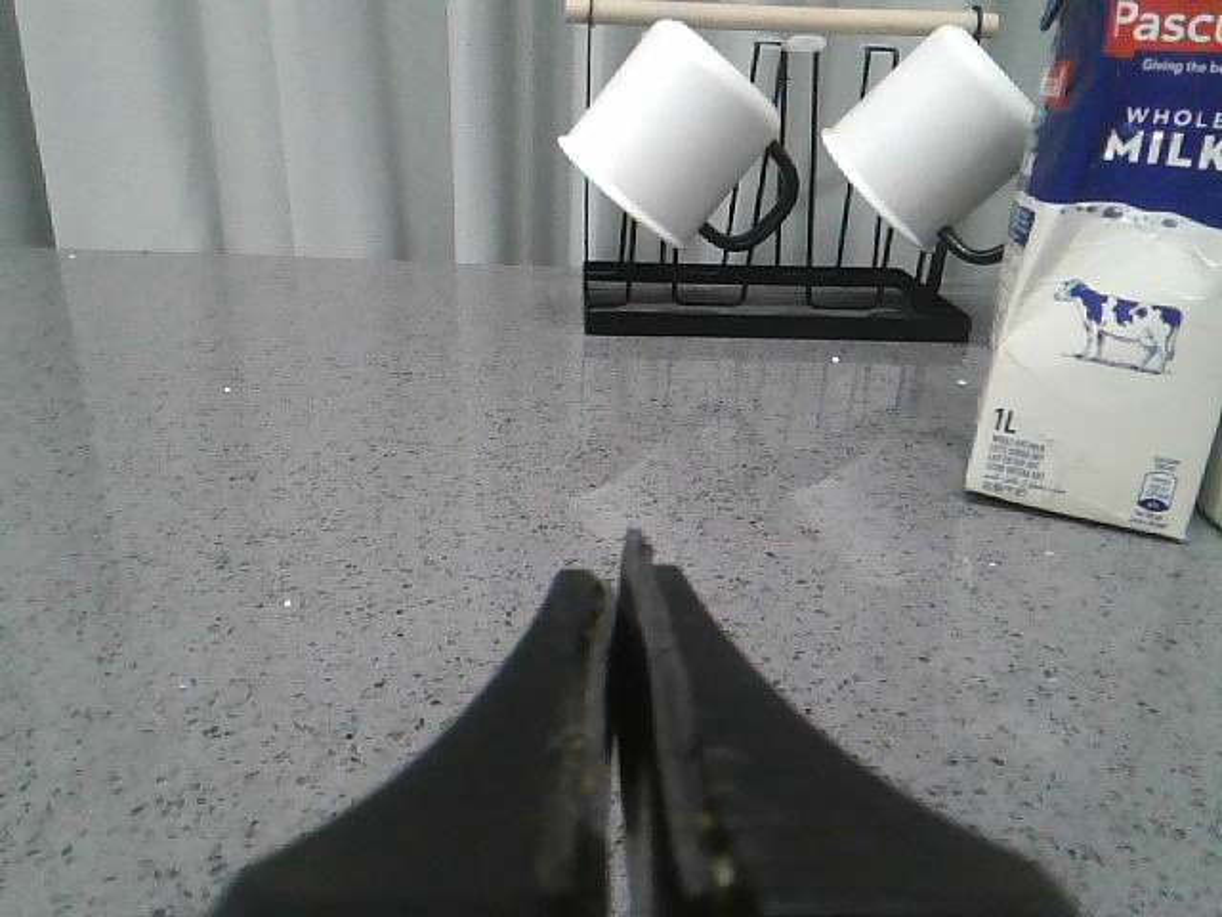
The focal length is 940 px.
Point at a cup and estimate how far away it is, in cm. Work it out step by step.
Pixel: (930, 142)
Endpoints: (885, 80), (988, 195)
Span in the image = √((988 - 885)² + (195 - 80)²) = 154 px
Real span ≈ 8.2 cm
Depth = focal length · real span / span in the image = 940 · 8.2 / 154 = 50.1 cm
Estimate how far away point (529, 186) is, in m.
0.70
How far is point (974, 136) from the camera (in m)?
0.48
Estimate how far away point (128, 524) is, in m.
0.32
